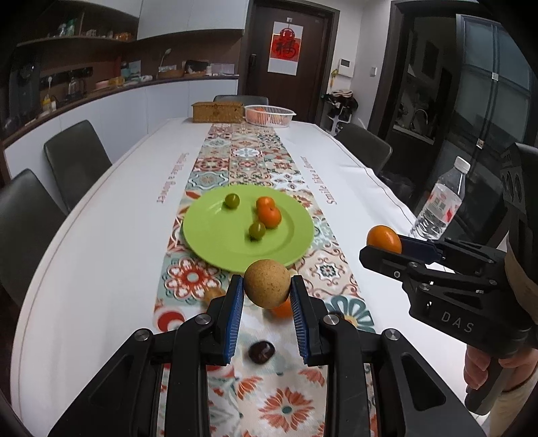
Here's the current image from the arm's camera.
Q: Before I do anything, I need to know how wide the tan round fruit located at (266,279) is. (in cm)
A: 2.5 cm
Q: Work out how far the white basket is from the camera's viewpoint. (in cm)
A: 89.1 cm
